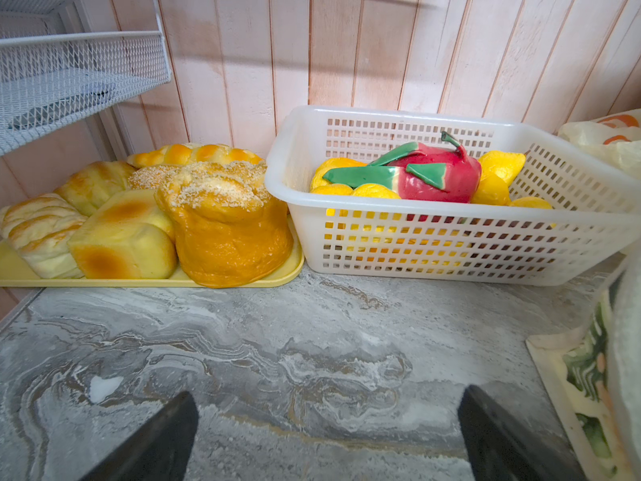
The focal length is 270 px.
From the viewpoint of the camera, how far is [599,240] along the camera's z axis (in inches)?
8.32

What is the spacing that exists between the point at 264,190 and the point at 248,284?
8.4cm

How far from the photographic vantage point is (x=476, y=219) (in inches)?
8.21

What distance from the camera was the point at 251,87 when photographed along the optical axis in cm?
39.9

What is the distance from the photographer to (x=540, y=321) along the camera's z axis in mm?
251

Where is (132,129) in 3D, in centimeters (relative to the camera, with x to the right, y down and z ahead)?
(-28.1, -15.5, 41.4)

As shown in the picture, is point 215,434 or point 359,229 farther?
point 359,229

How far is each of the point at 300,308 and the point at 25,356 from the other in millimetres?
211

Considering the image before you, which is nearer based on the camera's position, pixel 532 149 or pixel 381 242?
pixel 381 242

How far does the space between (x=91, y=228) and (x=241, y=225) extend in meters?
0.14

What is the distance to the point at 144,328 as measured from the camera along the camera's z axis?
229 millimetres

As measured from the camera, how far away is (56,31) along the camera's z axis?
319 millimetres

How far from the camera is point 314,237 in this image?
23.2 centimetres

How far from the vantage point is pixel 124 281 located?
0.814 feet

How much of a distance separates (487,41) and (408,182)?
26.9 centimetres

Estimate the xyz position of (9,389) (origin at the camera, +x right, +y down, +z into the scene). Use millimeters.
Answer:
(-215, 96, 188)

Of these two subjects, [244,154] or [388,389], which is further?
[244,154]
